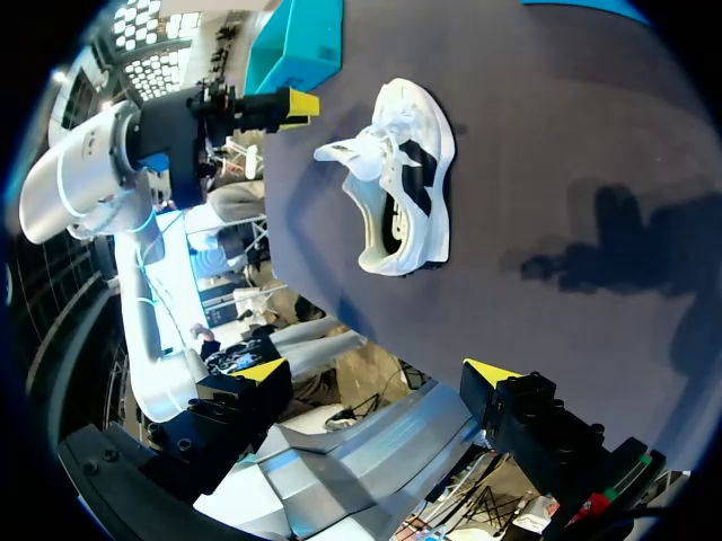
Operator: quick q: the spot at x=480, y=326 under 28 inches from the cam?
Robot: Yes.
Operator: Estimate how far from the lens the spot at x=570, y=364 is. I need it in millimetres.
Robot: About 221 millimetres.
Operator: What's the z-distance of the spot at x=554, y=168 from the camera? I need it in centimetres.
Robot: 19.1 centimetres or so.
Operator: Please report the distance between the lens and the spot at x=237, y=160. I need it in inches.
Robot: 151.5 inches from the camera.
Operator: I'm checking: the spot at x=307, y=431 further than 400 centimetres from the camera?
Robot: No.
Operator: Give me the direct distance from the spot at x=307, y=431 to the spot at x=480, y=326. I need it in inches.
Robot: The distance is about 116.6 inches.
